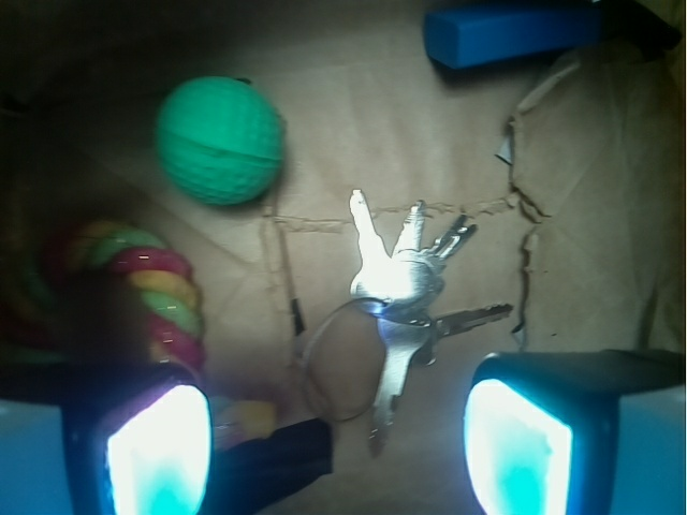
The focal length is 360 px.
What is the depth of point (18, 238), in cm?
11.9
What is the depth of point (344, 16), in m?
0.132
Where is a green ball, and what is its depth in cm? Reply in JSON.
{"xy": [220, 140], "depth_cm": 9.8}
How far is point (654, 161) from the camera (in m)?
0.137
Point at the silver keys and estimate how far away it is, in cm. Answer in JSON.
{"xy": [397, 285], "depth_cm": 14.2}
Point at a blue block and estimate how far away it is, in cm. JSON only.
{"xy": [503, 33], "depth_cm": 11.6}
